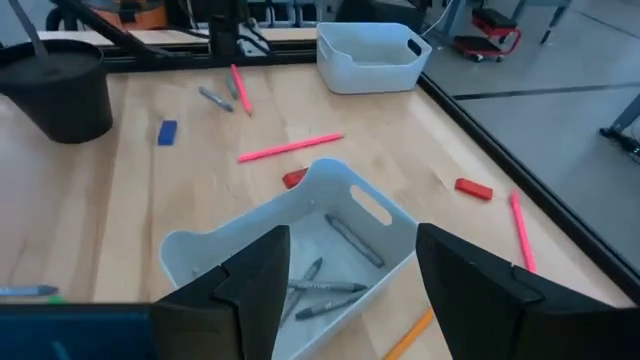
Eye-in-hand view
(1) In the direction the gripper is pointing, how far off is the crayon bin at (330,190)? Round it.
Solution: 24 cm from the fingertips.
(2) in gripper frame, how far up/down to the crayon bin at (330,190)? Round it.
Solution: You'd move 8 cm down.
